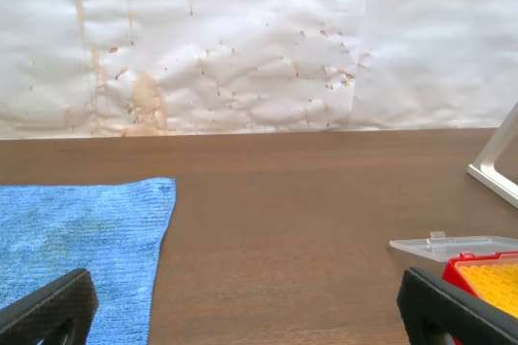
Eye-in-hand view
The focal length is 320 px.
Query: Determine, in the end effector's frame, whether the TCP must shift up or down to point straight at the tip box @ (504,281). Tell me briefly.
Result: Move the gripper down.
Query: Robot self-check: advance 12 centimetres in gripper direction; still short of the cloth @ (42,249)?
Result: yes
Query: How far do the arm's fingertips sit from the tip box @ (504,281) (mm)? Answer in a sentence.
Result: The distance separating the tip box @ (504,281) from the fingertips is 242 millimetres.
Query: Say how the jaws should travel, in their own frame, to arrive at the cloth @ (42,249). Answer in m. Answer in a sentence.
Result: The gripper should go 0.227 metres to the left, 0.153 metres down and 0.181 metres forward.
